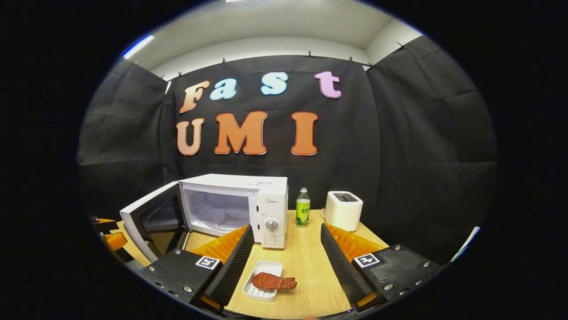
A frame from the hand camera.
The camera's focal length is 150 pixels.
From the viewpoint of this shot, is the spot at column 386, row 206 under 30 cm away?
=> no
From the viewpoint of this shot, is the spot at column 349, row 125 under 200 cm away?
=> yes
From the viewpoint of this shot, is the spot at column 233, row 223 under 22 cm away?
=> no
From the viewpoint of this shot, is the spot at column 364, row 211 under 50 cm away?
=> no
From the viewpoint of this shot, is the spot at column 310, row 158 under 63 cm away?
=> no
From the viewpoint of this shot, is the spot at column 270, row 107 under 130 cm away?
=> yes
